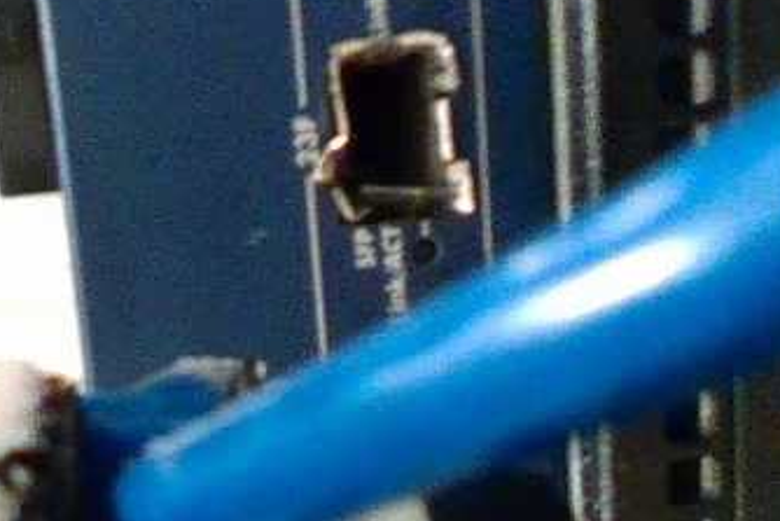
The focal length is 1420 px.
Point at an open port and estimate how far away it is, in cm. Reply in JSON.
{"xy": [388, 132], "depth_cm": 13.1}
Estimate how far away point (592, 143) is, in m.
0.122
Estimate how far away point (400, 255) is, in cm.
13.3
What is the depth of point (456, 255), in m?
0.134
